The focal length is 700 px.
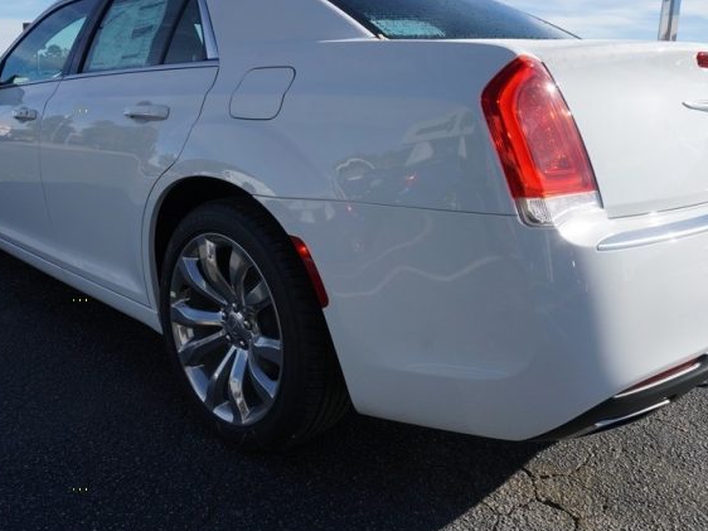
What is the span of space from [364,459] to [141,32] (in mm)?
1887

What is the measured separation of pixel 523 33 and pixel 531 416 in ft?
4.38

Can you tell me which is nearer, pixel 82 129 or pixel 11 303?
pixel 82 129

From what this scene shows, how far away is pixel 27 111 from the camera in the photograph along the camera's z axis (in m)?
3.26

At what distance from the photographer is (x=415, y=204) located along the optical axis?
1733mm

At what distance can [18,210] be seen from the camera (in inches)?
138

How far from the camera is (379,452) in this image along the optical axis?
2.37 metres

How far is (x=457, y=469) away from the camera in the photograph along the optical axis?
2.28 m

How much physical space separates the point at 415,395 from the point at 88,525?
0.98 meters

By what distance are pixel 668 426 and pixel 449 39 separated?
1.60 m

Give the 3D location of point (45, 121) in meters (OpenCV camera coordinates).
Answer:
(-1.39, -0.65, 3.08)

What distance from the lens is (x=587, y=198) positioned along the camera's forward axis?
5.50 ft

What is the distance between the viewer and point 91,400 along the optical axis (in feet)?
8.79

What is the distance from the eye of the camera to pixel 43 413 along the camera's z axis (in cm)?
257

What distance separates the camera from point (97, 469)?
2.22 meters

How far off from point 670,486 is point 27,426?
214 cm

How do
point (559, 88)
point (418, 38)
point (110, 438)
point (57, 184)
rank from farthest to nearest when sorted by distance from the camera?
point (57, 184) → point (110, 438) → point (418, 38) → point (559, 88)

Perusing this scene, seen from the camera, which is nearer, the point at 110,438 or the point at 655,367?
the point at 655,367

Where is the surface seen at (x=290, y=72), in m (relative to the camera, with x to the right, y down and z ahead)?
(-0.19, -0.57, 2.03)

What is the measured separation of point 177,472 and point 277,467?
1.04 ft

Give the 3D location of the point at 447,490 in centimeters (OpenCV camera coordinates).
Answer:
(28, 68, 217)

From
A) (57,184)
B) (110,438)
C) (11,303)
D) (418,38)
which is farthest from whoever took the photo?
(11,303)

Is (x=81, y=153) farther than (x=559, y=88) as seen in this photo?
Yes
